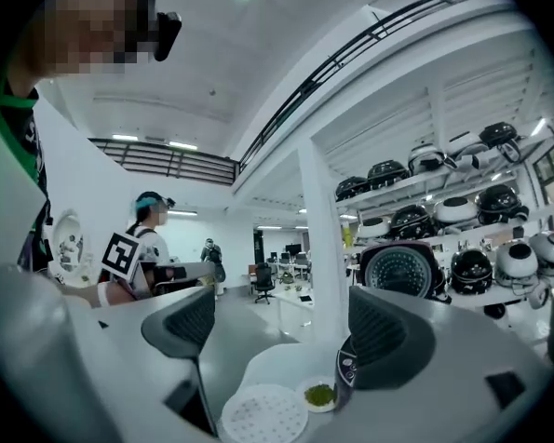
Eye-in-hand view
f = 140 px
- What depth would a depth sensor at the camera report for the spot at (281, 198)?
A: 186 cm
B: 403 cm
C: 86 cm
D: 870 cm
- B
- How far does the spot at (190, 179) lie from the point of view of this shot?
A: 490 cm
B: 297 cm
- B
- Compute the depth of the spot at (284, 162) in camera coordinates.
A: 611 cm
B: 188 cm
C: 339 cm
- B
